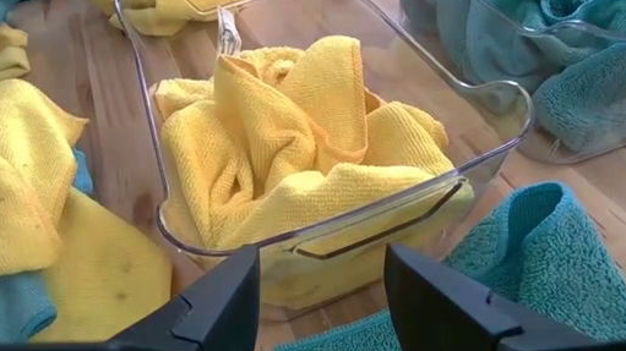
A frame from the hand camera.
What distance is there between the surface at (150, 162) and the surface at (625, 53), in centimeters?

33.4 centimeters

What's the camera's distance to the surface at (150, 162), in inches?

13.0 inches

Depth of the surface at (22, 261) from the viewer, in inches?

8.6 inches

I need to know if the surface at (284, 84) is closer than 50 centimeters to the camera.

Yes

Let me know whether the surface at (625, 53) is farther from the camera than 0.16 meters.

Yes

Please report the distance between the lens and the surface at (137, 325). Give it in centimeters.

6.1 centimeters

